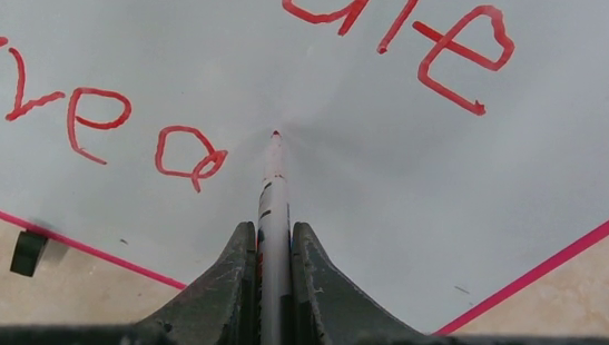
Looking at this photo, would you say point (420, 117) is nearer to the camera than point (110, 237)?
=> Yep.
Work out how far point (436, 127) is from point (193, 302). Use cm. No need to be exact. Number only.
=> 13
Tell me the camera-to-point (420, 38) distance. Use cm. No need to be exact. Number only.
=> 16
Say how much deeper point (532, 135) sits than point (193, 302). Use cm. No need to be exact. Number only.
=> 9
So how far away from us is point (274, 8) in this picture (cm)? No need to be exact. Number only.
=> 16
